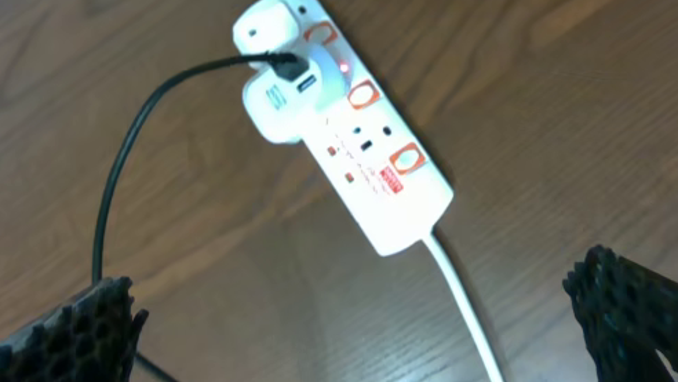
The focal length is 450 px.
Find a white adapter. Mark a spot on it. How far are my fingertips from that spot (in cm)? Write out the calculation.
Where the fingertips would meet: at (335, 304), depth ≈ 9.5 cm
White adapter: at (330, 109), depth ≈ 31.2 cm
Ahead = object depth - fingertip depth = 31.2 - 9.5 = 21.7 cm
Right of the fingertips ≈ -0.4 cm
Down from the fingertips ≈ -5.6 cm
Total distance = √(ahead² + right² + down²) = √(21.7² + (-0.4)² + (-5.6)²) = 22.4 cm
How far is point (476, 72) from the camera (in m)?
0.317
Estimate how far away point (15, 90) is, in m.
0.415
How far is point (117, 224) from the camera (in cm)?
37.9
